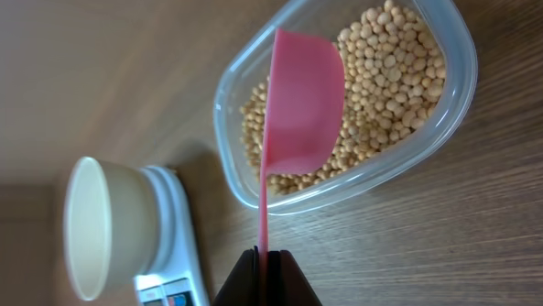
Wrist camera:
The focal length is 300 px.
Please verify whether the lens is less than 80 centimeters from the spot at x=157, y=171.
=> Yes
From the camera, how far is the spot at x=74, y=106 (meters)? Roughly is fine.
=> Maybe 0.66 meters.
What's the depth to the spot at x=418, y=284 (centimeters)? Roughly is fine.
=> 19 centimeters or so.
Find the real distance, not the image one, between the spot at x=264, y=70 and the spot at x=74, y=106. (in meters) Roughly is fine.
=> About 0.63 meters.
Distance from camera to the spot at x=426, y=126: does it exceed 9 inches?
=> No
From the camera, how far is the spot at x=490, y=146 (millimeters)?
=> Looks like 168 millimeters.
